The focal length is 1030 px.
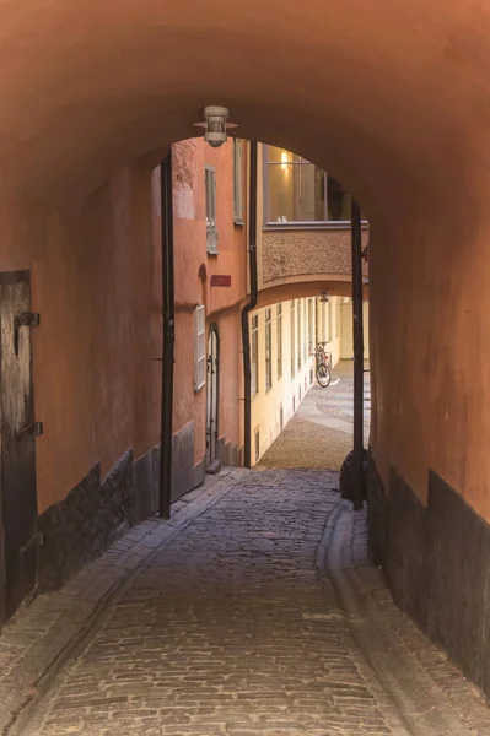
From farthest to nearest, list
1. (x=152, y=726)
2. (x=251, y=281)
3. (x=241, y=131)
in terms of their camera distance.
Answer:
(x=251, y=281), (x=241, y=131), (x=152, y=726)

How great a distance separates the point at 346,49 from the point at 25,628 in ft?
13.1

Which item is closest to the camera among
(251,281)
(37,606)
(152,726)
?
(152,726)

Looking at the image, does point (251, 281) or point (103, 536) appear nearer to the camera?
point (103, 536)

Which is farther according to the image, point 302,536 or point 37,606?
point 302,536

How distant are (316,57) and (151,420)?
22.8 ft

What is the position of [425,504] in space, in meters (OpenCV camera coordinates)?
(1.15, 0.87, 6.54)

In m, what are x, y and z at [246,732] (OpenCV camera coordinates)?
(0.01, 1.72, 4.84)

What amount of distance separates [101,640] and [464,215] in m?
3.44

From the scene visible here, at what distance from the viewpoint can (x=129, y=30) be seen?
15.2 feet

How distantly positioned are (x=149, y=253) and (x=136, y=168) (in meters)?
1.01

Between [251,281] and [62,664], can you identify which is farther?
[251,281]

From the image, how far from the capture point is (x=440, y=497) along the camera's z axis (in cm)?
607

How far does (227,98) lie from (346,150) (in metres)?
1.09

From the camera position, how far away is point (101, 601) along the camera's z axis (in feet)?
24.4

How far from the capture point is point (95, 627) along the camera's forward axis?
22.3ft

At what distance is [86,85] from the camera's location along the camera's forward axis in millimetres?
5395

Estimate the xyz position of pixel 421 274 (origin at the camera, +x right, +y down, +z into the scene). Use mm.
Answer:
(1170, -621, 6785)

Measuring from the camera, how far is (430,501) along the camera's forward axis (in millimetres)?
6375

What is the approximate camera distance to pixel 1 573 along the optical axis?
20.1 ft

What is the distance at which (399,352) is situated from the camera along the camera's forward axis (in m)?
7.75

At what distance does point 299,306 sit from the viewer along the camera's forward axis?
94.9 ft

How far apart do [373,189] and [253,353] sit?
12.4 m
